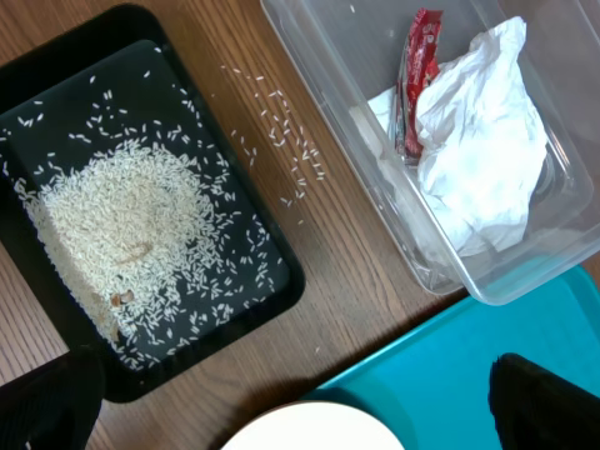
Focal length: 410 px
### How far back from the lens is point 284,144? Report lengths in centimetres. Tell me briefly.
It's 36.0 cm away.

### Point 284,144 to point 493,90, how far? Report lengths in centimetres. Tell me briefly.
About 17.6 cm.

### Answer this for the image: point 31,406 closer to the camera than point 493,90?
yes

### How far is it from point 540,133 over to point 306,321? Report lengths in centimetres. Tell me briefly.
roughly 25.9 cm

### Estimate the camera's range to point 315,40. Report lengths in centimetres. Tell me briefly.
Point 315,40 sits about 34.0 cm away.

